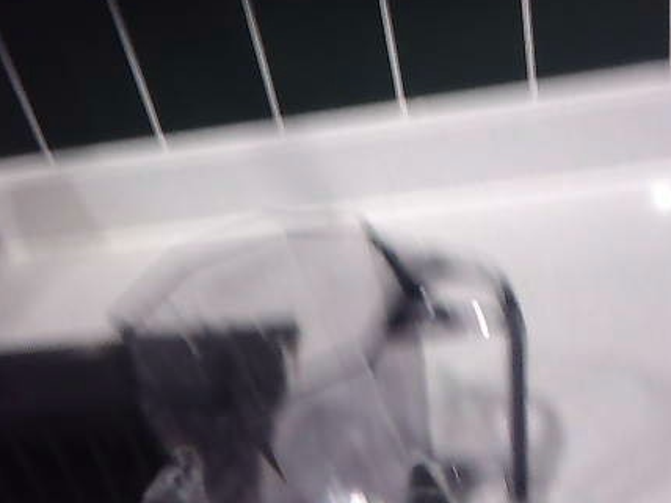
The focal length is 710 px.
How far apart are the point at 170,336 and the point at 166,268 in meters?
0.081

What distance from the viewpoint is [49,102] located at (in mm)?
449

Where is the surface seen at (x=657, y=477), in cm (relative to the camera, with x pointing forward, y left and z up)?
(23.8, -10.7, -7.5)

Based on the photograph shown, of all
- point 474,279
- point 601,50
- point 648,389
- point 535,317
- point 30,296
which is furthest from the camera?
point 30,296

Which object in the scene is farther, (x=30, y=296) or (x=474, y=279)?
(x=30, y=296)

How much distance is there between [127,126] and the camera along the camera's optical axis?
0.451 m

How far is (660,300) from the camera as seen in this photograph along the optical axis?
0.313m

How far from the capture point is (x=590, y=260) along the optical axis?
1.145 feet

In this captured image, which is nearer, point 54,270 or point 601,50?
point 601,50

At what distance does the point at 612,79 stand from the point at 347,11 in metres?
0.155

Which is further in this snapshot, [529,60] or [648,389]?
[529,60]

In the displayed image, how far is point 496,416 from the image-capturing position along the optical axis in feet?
0.910

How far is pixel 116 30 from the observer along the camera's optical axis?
1.375ft

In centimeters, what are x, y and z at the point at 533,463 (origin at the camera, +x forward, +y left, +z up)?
(25.5, -7.0, -7.4)

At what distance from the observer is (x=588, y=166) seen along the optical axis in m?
0.409

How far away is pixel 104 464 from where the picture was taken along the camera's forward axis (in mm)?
353

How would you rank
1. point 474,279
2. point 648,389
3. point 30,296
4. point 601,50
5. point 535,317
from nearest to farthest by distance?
point 648,389 < point 535,317 < point 474,279 < point 601,50 < point 30,296

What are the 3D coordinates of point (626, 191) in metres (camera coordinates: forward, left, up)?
(0.396, -0.165, 0.034)

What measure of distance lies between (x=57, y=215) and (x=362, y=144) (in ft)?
0.690

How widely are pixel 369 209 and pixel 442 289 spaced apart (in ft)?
0.337

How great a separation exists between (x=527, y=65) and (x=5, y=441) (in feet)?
1.088

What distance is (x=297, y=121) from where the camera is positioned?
433 millimetres

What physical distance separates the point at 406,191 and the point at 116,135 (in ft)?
0.612
